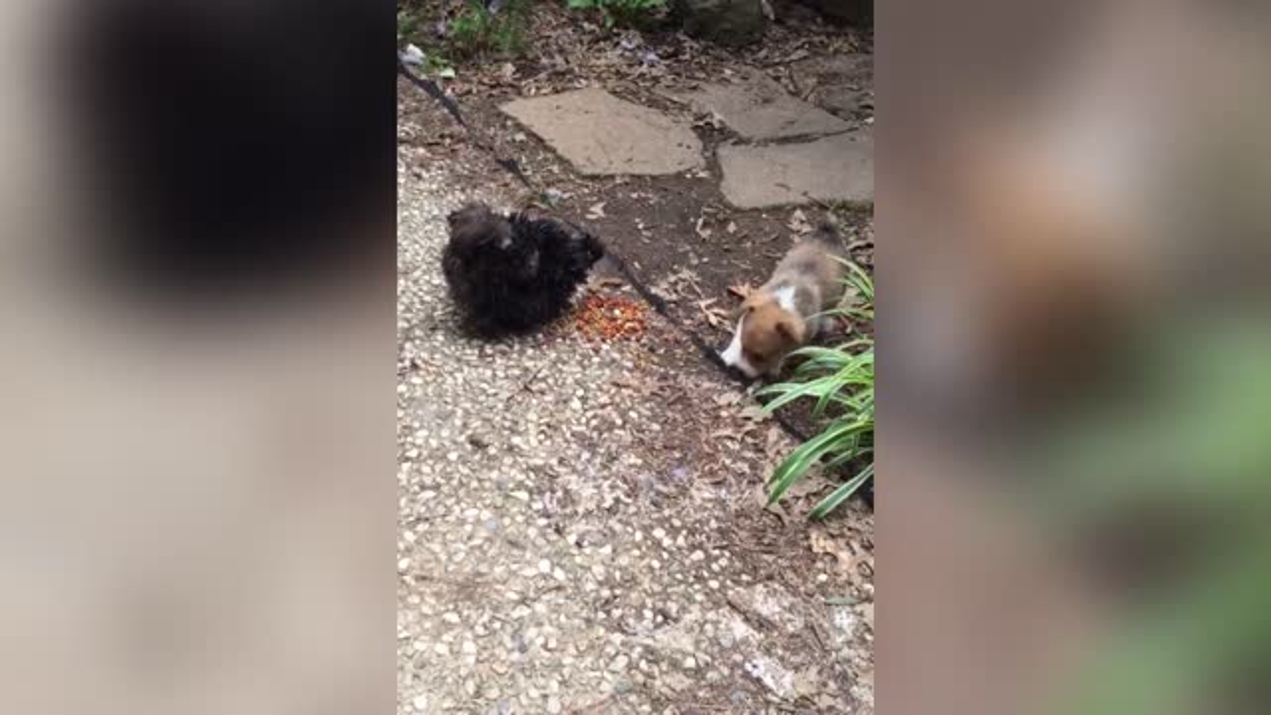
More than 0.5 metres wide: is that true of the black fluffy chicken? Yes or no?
No.
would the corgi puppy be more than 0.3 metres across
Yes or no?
No.
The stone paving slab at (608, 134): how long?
0.49 metres.
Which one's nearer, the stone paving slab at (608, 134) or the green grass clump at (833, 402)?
The green grass clump.
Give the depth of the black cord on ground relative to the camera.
3.27 metres.
